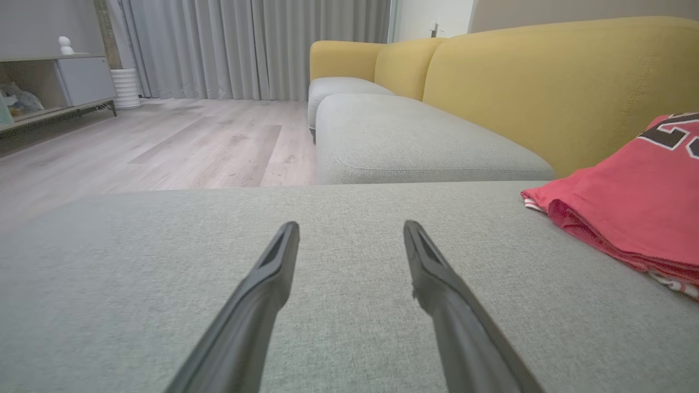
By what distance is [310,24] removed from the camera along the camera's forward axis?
303.4 cm

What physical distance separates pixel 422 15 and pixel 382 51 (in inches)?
16.88

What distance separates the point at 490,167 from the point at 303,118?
217.8cm

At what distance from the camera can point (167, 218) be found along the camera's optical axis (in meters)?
0.278

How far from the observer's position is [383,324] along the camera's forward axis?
17.0 centimetres

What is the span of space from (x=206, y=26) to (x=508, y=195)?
3712mm

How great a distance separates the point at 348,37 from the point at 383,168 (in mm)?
3260

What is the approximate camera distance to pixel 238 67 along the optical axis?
3134 millimetres

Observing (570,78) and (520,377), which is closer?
(520,377)

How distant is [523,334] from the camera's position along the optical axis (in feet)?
0.547

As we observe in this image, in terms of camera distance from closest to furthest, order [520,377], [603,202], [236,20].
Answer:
[520,377] → [603,202] → [236,20]

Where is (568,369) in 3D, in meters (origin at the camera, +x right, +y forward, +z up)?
(0.127, 0.148, -0.094)

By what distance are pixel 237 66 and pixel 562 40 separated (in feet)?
10.956

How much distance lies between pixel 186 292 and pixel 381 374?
14.4 cm

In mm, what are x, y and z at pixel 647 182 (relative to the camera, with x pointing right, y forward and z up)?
(284, 239, 24)

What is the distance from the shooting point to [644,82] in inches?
19.71

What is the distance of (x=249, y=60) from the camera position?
3117 mm

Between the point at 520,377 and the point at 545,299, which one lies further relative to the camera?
the point at 545,299

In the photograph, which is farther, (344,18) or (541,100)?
(344,18)

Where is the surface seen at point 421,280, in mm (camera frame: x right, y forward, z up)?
(23, 84, -23)

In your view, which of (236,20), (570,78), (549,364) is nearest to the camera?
(549,364)

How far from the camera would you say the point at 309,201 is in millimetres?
318

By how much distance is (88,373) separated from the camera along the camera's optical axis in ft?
0.450
